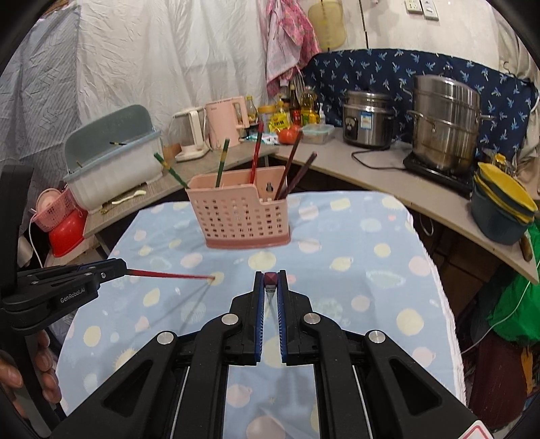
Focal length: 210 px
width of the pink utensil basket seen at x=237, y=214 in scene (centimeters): 18.1
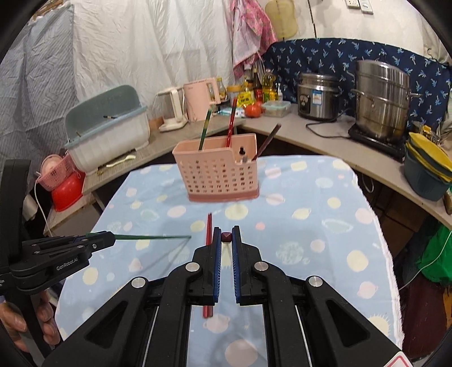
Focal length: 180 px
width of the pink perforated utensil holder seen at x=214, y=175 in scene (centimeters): 18.0
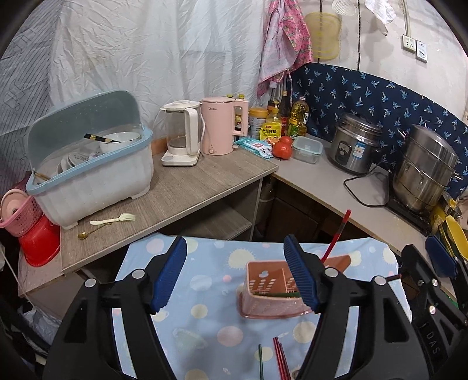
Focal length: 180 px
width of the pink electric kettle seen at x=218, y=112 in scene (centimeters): 16.9
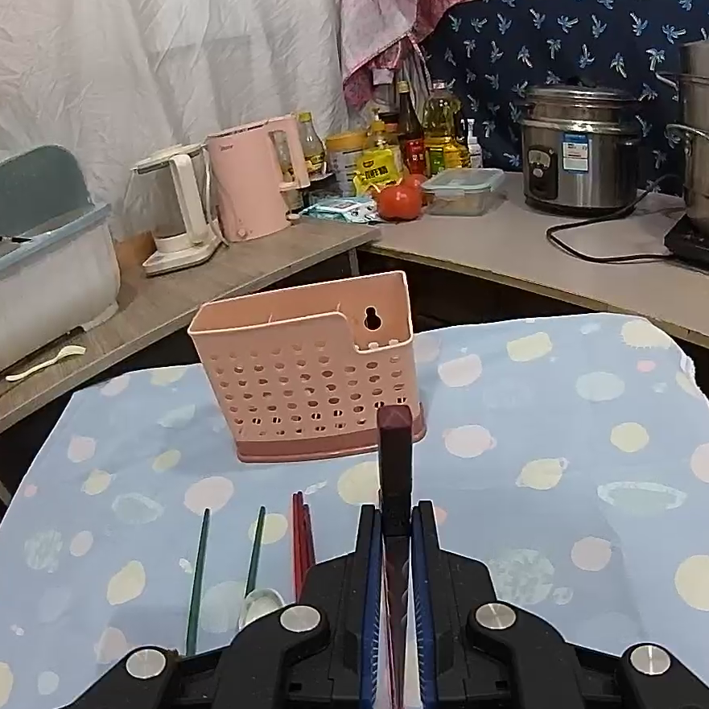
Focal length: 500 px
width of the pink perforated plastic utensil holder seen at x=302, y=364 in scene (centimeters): 18.0
